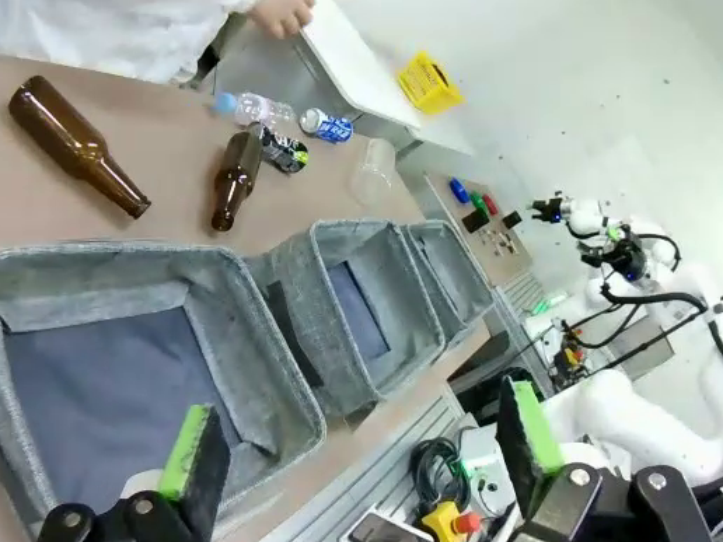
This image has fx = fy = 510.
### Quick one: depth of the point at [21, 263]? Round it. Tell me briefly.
Its depth is about 13 in.

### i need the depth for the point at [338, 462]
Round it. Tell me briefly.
Roughly 23 in.

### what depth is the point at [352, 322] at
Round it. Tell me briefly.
It's about 29 in away.

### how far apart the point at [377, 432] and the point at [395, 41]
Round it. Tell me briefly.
My estimate is 85 in.

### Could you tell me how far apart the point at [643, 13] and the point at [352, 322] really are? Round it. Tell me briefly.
Around 128 in, point to point.

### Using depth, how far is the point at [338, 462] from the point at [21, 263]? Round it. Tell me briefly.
Close to 16 in.

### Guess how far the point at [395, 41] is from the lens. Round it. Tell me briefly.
Approximately 93 in.

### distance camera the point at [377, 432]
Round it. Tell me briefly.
Close to 26 in.

